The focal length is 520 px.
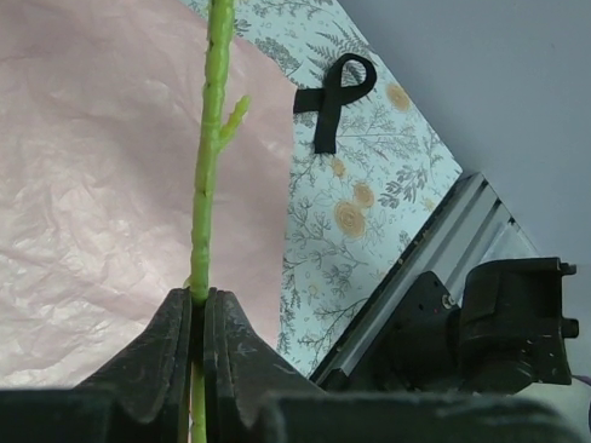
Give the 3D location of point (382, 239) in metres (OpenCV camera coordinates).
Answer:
(0.083, 0.018, 0.536)

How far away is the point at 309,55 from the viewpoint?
57.8cm

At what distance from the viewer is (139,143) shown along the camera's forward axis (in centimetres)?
38.7

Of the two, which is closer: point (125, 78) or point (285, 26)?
point (125, 78)

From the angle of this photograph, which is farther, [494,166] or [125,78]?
[494,166]

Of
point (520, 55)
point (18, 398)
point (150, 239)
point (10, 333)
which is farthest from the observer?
point (520, 55)

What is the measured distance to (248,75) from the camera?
1.587 feet

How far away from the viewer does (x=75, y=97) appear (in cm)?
36.4

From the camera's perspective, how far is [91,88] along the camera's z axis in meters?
0.38

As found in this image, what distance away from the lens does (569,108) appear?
629mm

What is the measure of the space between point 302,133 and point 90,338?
0.29 meters

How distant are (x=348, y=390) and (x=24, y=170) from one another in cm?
30.1

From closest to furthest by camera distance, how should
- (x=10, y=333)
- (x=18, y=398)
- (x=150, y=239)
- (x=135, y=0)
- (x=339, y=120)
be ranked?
(x=18, y=398), (x=10, y=333), (x=150, y=239), (x=135, y=0), (x=339, y=120)

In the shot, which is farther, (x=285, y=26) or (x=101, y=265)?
(x=285, y=26)

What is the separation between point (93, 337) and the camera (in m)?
0.32

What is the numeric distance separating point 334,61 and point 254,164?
21.1cm

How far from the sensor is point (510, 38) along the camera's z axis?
0.62m

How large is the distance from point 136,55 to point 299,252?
0.21m

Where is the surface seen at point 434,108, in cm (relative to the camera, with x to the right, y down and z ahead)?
(16.8, -14.0, 68.4)

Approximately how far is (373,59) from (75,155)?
0.42 meters

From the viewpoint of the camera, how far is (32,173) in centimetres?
32.5

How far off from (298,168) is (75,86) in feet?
0.71

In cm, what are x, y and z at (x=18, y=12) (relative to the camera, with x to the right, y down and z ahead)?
(-20.6, -15.7, 36.5)
